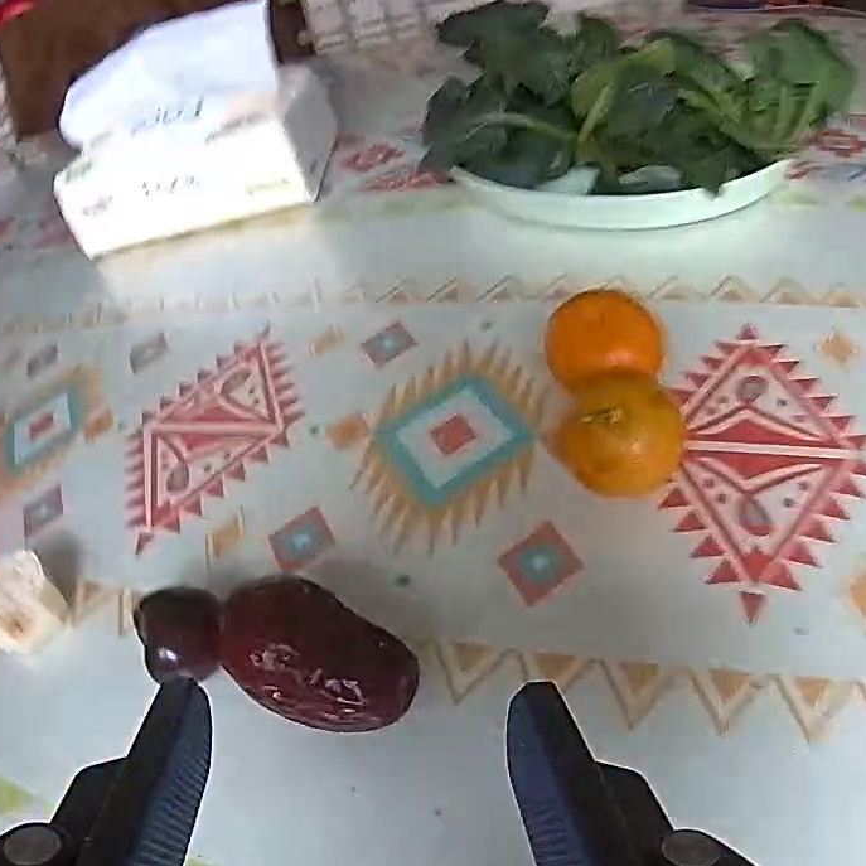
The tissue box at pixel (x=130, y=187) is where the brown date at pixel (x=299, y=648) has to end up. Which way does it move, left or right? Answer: left
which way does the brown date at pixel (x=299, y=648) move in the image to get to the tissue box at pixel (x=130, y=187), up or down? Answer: up
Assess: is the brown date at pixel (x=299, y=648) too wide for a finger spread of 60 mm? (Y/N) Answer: N.
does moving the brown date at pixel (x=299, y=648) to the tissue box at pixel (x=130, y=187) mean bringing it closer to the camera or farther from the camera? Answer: farther
